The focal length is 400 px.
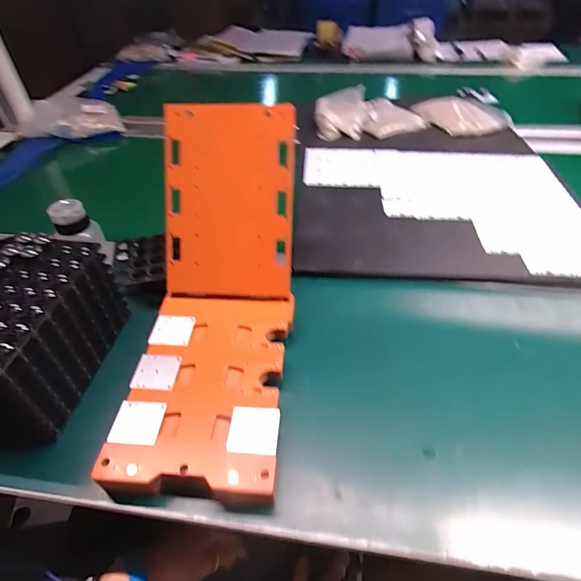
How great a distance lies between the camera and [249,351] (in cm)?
46.4

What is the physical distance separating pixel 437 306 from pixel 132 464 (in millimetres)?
430

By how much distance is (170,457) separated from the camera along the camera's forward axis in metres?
0.38

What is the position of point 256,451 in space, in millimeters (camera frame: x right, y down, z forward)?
(-33, 153, 377)

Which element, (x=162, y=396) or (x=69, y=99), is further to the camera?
(x=69, y=99)

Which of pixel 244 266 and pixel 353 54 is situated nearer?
pixel 244 266

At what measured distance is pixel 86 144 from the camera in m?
0.94

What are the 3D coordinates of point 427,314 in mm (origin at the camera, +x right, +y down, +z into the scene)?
(195, 34, 564)

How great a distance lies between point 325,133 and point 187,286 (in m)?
0.57

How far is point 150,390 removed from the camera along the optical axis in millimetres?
427

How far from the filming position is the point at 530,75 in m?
1.26

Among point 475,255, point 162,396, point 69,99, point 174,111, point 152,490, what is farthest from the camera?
point 69,99

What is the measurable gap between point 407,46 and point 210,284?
46.73 inches

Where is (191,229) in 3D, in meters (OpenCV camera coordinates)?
(-0.127, -0.077, 0.507)

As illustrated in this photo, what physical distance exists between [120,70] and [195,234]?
1.07 meters

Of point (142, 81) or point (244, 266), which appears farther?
point (142, 81)

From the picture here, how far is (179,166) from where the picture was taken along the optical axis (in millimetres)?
491

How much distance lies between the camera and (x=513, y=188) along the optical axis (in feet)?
2.44

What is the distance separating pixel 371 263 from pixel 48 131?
2.761ft

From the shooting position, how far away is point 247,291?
51.5cm

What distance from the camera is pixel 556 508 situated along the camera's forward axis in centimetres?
57.4

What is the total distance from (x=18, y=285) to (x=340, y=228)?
44.2 centimetres

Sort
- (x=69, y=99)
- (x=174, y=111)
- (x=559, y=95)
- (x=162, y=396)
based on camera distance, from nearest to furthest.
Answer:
(x=162, y=396)
(x=174, y=111)
(x=69, y=99)
(x=559, y=95)
